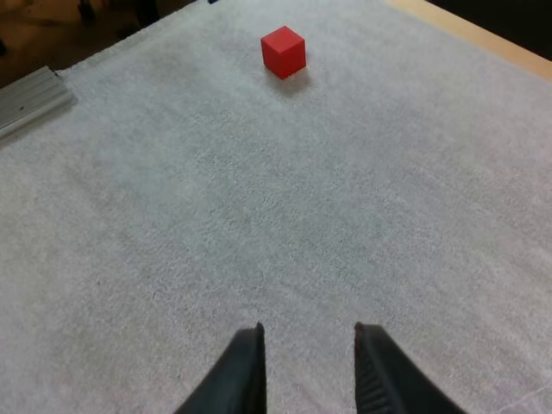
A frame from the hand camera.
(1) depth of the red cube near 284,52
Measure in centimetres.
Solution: It's 63 cm away.
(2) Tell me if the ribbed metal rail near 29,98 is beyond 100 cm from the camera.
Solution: No
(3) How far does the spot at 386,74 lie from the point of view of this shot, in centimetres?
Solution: That's 65 cm.
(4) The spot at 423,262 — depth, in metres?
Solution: It's about 0.48 m away.
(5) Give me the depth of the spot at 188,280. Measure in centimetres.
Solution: Roughly 49 cm from the viewpoint.
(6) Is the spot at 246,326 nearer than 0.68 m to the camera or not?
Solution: Yes
